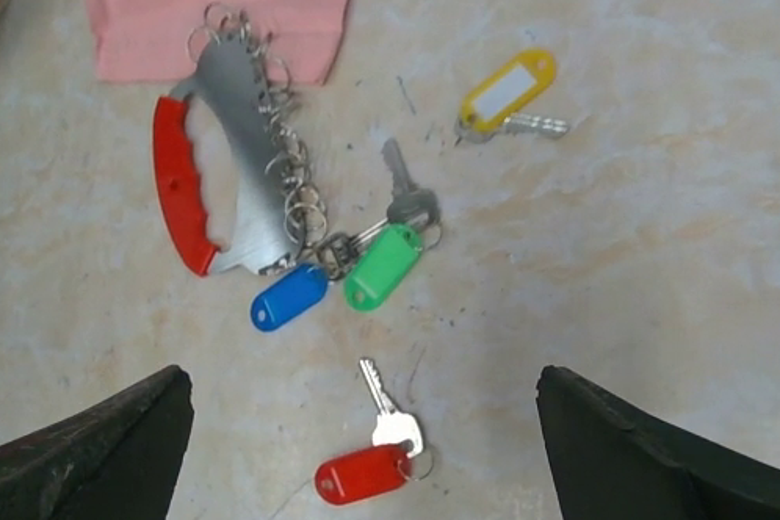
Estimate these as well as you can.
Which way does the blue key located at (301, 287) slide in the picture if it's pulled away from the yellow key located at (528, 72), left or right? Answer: left
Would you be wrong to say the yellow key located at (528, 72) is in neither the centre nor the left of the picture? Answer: no
